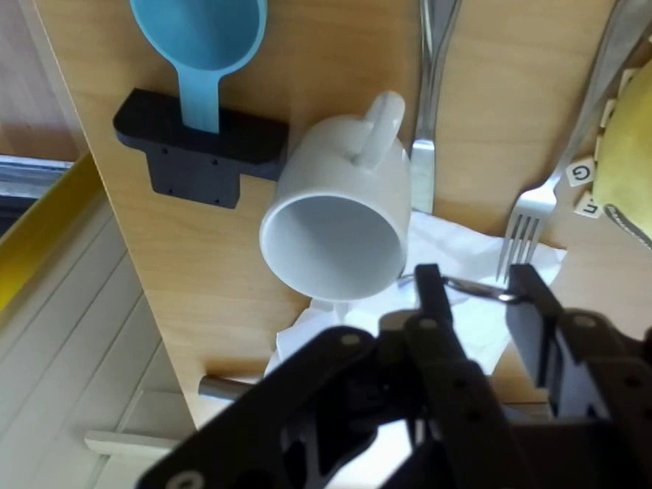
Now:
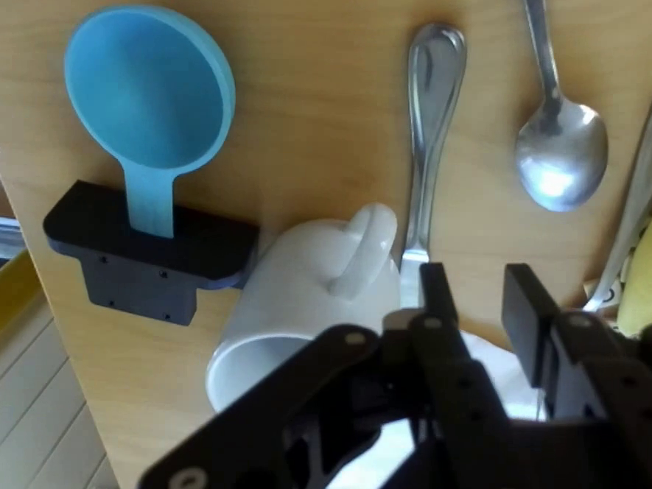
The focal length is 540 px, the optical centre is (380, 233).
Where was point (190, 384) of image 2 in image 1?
[231, 272]
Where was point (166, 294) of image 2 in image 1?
[217, 180]
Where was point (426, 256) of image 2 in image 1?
[432, 147]
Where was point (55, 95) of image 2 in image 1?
[114, 11]
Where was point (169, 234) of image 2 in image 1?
[216, 129]
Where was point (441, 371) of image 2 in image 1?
on the gripper
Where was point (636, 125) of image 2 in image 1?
[605, 20]
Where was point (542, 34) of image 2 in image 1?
out of view
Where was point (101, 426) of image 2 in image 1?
[155, 314]
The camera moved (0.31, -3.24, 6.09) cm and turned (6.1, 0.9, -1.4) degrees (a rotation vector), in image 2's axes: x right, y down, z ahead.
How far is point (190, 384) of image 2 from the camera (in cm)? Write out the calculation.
Match in image 1: (231, 272)
Lens distortion: small
With the camera's turn undone = (231, 272) rotated by (-6.1, -0.9, 1.4) degrees = (218, 327)
Parallax in y = 327 - 384 = -57 px
Pixels from centre = 327 - 233 = 94 px
Depth = (focal length * move down - pixels from centre * move ahead) / parallax = (540 * (-3.24) - 94 * 6.09) / (-57) = (-1749.6 - 572.46) / (-57) = -2322.06 / (-57) = 40.7 cm
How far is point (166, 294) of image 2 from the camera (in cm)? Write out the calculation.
Match in image 1: (217, 180)
Lens distortion: small
With the camera's turn undone = (217, 180) rotated by (-6.1, -0.9, 1.4) degrees = (209, 233)
Parallax in y = 233 - 294 = -61 px
Pixels from centre = 233 - 233 = 0 px
Depth = (focal length * move down - pixels from centre * move ahead) / parallax = (540 * (-3.24) - 0 * 6.09) / (-61) = (-1749.6 - 0) / (-61) = -1749.6 / (-61) = 28.7 cm
